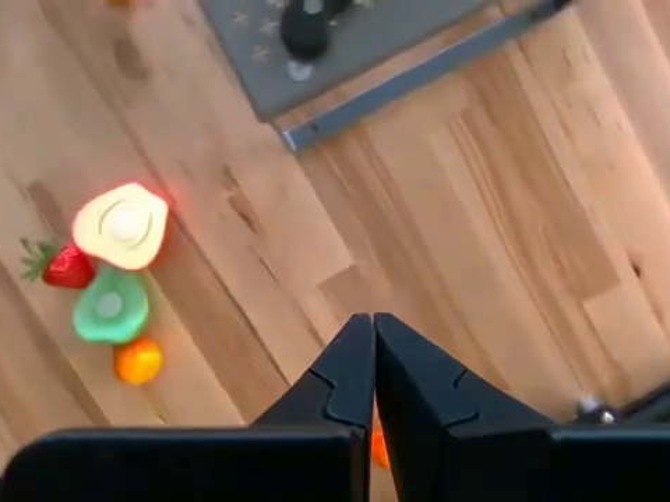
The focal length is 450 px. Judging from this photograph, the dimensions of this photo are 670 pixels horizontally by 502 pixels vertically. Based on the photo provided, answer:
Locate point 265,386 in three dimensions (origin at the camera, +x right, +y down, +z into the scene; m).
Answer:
(-0.051, 0.101, 0.336)

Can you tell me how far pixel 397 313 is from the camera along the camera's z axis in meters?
0.334

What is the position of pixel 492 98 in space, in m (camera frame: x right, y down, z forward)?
(0.111, -0.108, 0.320)

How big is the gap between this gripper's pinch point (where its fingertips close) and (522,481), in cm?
7.0

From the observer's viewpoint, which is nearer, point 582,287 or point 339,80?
point 339,80

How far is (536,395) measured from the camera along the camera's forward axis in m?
0.344

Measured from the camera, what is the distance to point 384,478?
13.72 inches

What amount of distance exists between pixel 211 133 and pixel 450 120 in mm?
169

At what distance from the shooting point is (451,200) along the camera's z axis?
1.072 feet

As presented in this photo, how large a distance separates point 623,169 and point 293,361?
0.916 feet

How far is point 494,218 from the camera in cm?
32.9

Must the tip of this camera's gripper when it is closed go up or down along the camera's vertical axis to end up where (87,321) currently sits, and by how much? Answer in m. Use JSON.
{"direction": "down", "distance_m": 0.029}

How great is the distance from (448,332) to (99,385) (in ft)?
0.856

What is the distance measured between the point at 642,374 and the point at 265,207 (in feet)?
1.023

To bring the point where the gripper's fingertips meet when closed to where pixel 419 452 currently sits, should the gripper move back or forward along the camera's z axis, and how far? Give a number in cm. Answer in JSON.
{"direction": "back", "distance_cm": 4.0}

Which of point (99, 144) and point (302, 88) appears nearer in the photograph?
point (302, 88)

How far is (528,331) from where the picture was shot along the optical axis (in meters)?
0.338

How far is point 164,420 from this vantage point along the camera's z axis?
0.337 meters

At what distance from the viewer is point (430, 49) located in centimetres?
31.5

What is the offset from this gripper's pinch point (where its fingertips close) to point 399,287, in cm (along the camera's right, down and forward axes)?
(3.7, 0.9, 22.3)

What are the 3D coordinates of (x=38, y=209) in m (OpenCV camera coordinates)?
(-0.211, -0.029, 0.320)

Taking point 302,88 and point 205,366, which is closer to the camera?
point 302,88

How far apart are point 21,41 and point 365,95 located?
9.42 inches

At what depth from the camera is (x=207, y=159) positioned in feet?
1.049
